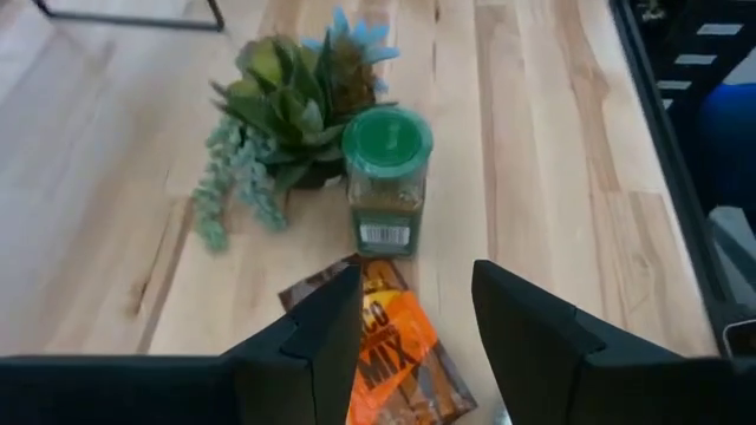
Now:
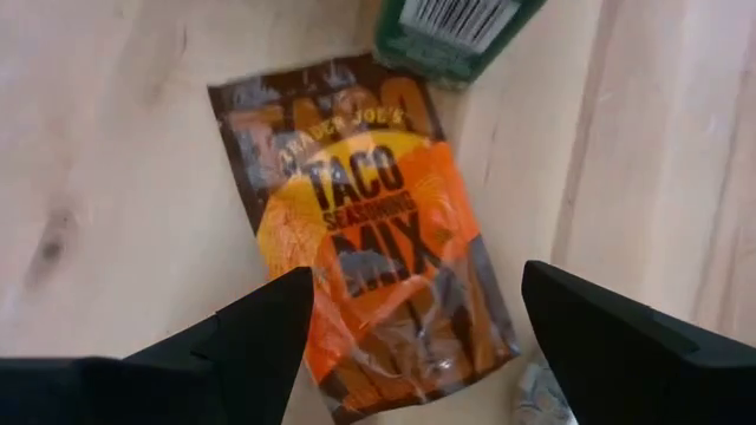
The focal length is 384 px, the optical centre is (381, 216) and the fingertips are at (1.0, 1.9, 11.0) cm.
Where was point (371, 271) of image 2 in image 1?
[377, 374]
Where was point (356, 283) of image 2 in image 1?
[370, 382]
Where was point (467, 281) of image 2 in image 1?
[432, 368]
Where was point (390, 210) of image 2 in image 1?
[384, 337]
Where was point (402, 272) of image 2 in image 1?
[394, 370]
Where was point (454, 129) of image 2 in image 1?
[413, 281]
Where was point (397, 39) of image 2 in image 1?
[366, 247]
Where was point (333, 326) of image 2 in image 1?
[362, 409]
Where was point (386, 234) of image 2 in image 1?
[383, 351]
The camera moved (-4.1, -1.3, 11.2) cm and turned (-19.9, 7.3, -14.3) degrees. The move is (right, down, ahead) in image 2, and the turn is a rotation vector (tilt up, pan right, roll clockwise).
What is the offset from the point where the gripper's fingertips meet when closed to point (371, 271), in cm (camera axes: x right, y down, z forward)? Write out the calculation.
In image 1: (377, 374)
Lens distortion: small
With the camera's turn undone = (377, 374) rotated by (19.9, -7.3, 14.3) degrees = (309, 223)
Parallax in x = 309 - 371 = -62 px
Pixels from centre = 309 - 381 = -72 px
Depth = (focal length * move right - pixels from centre * move ahead) / parallax = (384 * (-4.1) - (-72) * 11.2) / (-62) = (-1574.4 - (-806.4)) / (-62) = -768 / (-62) = 12.4 cm
Right of the camera = (x - centre x) * depth / focal length = (371 - 381) * 12.4 / 384 = -0.3 cm
Down from the camera = (y - centre y) * depth / focal length = (271 - 216) * 12.4 / 384 = 1.8 cm
Offset = (right, down, depth) - fingertips = (-0.3, 1.8, 12.4) - (1.0, 1.9, 11.0) = (-1.3, -0.1, 1.4) cm
Would the fingertips close on that exact spot? maybe
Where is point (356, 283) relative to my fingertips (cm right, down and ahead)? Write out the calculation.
In image 1: (370, 382)
Lens distortion: small
With the camera's turn undone = (370, 382) rotated by (19.9, -7.3, 14.3) degrees = (301, 229)
Parallax in x = 301 - 356 = -55 px
Pixels from centre = 301 - 381 = -80 px
Depth = (focal length * move right - pixels from centre * move ahead) / parallax = (384 * (-4.1) - (-80) * 11.2) / (-55) = (-1574.4 - (-896)) / (-55) = -678.4 / (-55) = 12.3 cm
Right of the camera = (x - centre x) * depth / focal length = (356 - 381) * 12.3 / 384 = -0.8 cm
Down from the camera = (y - centre y) * depth / focal length = (283 - 216) * 12.3 / 384 = 2.1 cm
Offset = (right, down, depth) - fingertips = (-0.8, 2.1, 12.3) - (1.0, 1.9, 11.0) = (-1.8, 0.2, 1.3) cm
Would the fingertips close on that exact spot? maybe
